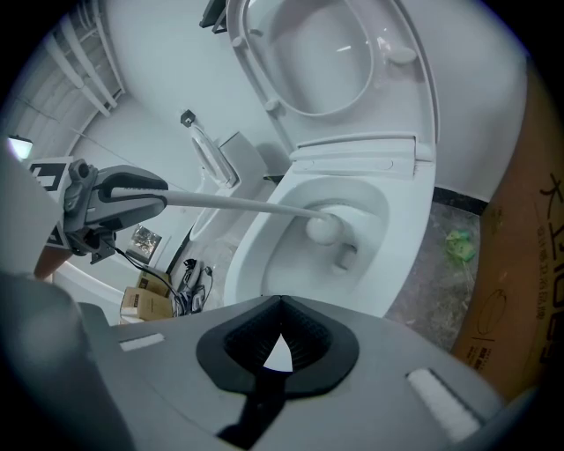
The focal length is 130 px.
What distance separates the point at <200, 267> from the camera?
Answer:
1394 mm
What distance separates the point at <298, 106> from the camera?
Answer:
273 mm
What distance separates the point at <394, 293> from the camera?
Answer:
122 mm
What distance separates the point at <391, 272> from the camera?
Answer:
135 mm
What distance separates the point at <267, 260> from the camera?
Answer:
365 mm
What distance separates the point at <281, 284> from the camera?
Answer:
376 mm
